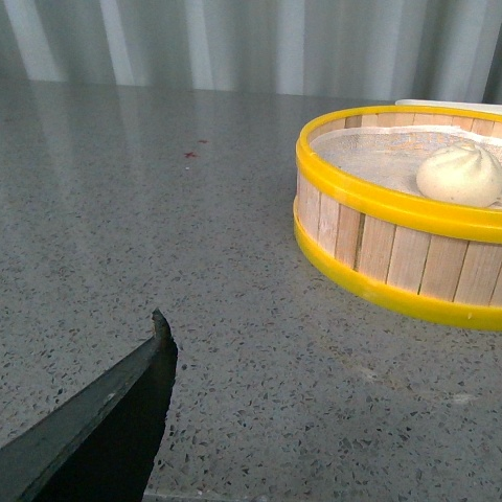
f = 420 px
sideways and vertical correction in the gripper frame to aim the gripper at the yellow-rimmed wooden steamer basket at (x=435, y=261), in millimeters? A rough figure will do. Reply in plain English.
In the gripper's own frame, pointing the fingers straight at the yellow-rimmed wooden steamer basket at (x=435, y=261) calls for a shift of 54 mm to the right and 37 mm down.
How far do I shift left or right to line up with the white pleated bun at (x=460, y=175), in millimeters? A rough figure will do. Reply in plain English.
To line the gripper up with the white pleated bun at (x=460, y=175), it needs to move 90 mm to the right.
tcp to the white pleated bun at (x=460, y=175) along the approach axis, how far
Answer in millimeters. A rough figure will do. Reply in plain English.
The gripper's remaining advance to be level with the white pleated bun at (x=460, y=175) is 184 mm.
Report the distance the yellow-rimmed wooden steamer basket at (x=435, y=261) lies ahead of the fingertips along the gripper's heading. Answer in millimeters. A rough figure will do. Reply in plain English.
The yellow-rimmed wooden steamer basket at (x=435, y=261) lies ahead of the gripper tips, along the gripper axis, by 102 mm.
